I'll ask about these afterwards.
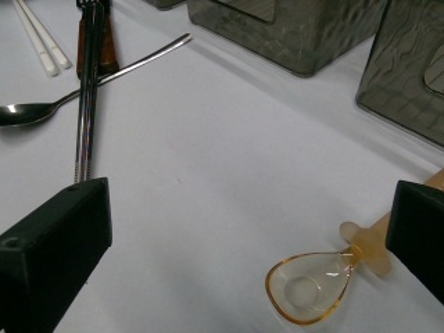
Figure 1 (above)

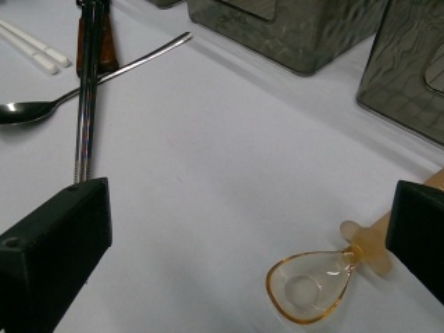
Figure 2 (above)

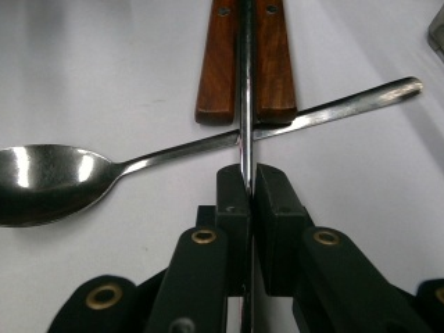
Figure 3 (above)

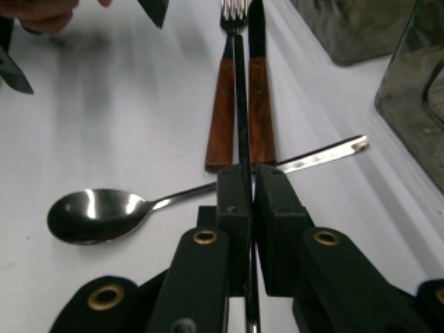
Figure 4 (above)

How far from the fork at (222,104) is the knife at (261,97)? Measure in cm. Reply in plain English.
Around 2.6 centimetres, point to point.
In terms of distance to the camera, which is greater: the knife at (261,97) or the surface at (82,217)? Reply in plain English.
The knife at (261,97) is the more distant one.
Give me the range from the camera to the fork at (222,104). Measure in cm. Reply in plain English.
The fork at (222,104) sits about 20.0 centimetres away.
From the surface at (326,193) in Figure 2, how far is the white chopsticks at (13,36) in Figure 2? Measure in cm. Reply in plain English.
Estimated: 33.9 centimetres.
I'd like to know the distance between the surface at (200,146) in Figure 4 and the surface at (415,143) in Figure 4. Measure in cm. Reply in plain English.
My estimate is 12.5 centimetres.
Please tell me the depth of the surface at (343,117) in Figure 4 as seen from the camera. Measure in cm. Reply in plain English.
Depth: 19.6 centimetres.
